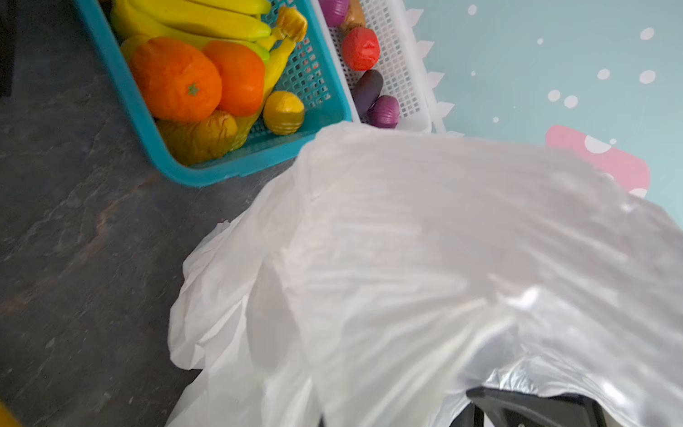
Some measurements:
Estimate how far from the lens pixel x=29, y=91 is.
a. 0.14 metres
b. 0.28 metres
b. 0.28 metres
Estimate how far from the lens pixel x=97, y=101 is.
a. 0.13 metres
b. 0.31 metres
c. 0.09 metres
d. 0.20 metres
b. 0.31 metres
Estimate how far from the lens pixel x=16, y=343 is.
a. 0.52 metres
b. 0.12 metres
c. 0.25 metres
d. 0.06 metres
c. 0.25 metres
